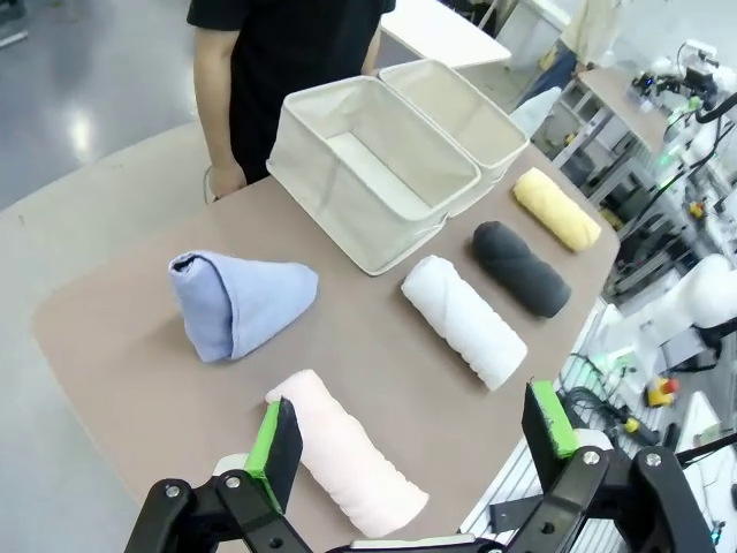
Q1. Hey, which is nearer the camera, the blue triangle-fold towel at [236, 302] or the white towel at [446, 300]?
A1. the blue triangle-fold towel

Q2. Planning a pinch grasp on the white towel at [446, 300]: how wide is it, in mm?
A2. 84 millimetres

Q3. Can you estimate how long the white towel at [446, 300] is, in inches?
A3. 8.4 inches

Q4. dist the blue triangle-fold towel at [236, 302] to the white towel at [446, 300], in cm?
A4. 30.7 centimetres

